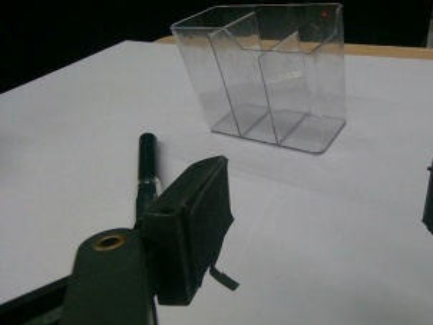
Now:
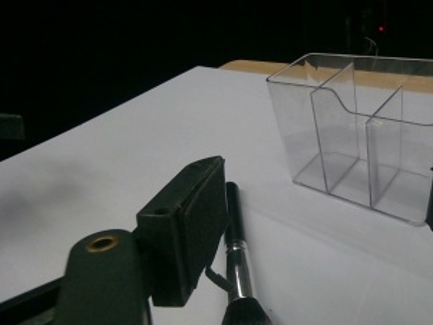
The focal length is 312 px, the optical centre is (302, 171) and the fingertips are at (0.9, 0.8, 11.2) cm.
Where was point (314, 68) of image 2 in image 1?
[221, 20]
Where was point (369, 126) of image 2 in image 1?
[261, 60]
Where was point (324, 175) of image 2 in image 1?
[236, 122]
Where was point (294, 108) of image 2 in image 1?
[201, 58]
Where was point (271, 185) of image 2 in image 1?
[190, 135]
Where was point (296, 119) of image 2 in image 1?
[205, 72]
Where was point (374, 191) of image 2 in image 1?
[280, 131]
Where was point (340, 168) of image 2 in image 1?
[253, 117]
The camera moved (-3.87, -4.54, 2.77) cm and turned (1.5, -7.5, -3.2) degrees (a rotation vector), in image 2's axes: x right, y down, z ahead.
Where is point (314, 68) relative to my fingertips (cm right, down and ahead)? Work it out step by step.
In image 1: (221, 20)
Lens distortion: small
Without the rotation = (221, 20) rotated by (-1.5, 7.5, 3.2) degrees = (272, 30)
Disparity in x = 272 - 314 = -42 px
Pixels from centre = 272 - 302 = -30 px
Depth = (focal length * move right - pixels from centre * move ahead) / disparity = (312 * (-3.87) - (-30) * 2.77) / (-42) = (-1207.44 - (-83.1)) / (-42) = -1124.34 / (-42) = 26.8 cm
Right of the camera = (x - centre x) * depth / focal length = (314 - 302) * 26.8 / 312 = 1.0 cm
Down from the camera = (y - centre y) * depth / focal length = (68 - 171) * 26.8 / 312 = -8.8 cm
From the fingertips = (right, down, depth) - fingertips = (1.0, -8.8, 26.8) - (0.9, 0.8, 11.2) = (0.1, -9.6, 15.6) cm
Would closing now pinch that exact spot? no
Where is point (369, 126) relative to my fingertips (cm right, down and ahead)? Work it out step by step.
In image 1: (261, 60)
Lens distortion: small
Without the rotation = (261, 60) rotated by (-1.5, 7.5, 3.2) degrees = (308, 69)
Disparity in x = 308 - 369 = -61 px
Pixels from centre = 308 - 302 = 6 px
Depth = (focal length * move right - pixels from centre * move ahead) / disparity = (312 * (-3.87) - 6 * 2.77) / (-61) = (-1207.44 - 16.62) / (-61) = -1224.06 / (-61) = 20.1 cm
Right of the camera = (x - centre x) * depth / focal length = (369 - 302) * 20.1 / 312 = 4.3 cm
Down from the camera = (y - centre y) * depth / focal length = (126 - 171) * 20.1 / 312 = -2.9 cm
From the fingertips = (right, down, depth) - fingertips = (4.3, -2.9, 20.1) - (0.9, 0.8, 11.2) = (3.4, -3.7, 8.9) cm
Would closing now pinch that exact spot? no
